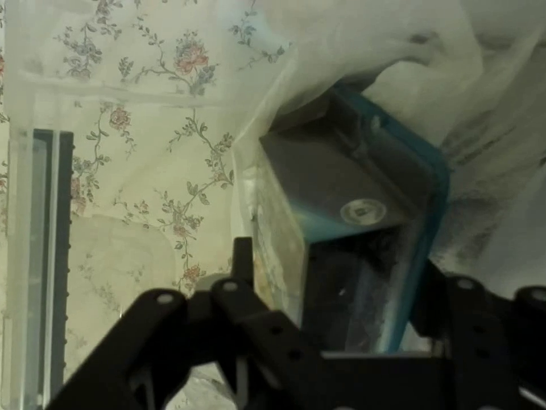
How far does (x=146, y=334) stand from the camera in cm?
9.9

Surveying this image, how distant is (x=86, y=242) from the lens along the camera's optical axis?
0.505 meters

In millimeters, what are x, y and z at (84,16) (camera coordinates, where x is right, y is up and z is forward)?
(-210, 210, 454)

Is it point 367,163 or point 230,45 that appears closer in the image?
point 367,163

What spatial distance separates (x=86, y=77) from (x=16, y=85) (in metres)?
0.145

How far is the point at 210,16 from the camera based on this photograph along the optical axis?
375 mm

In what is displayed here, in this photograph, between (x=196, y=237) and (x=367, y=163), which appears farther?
(x=196, y=237)

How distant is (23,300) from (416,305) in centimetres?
15.1

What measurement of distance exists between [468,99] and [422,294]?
7.0cm

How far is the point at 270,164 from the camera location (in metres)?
0.177

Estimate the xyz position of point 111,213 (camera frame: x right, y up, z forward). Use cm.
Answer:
(-18.8, -1.0, 47.4)

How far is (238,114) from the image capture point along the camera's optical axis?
37.6 centimetres

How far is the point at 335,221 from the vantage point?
0.138m

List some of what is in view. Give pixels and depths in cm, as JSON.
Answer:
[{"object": "gray strip", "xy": [63, 228], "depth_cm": 17.7}, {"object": "pale disc", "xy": [363, 212], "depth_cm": 14.0}]

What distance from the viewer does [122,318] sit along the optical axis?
0.347 ft

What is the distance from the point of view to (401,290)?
0.145 meters

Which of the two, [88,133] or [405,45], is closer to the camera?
[405,45]

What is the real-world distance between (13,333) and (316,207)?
0.134 meters
